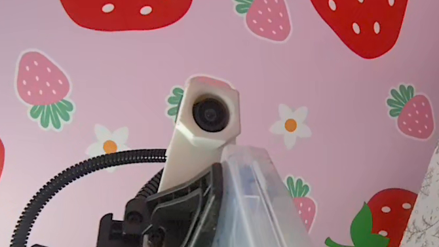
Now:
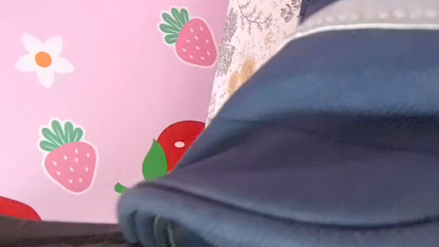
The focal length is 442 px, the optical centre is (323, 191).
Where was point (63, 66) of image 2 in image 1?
[304, 131]
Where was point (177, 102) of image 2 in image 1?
[391, 171]
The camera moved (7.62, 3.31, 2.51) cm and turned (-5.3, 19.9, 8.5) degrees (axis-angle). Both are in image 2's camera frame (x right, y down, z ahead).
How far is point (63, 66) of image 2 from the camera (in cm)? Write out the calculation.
Match in image 1: (304, 131)
Lens distortion: small, but non-square pixels can throw off triangulation
Estimated depth ≈ 59.2 cm
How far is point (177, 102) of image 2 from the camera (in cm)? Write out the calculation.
Match in image 1: (391, 171)
Lens distortion: small, but non-square pixels can throw off triangulation
Estimated depth ≈ 68.2 cm
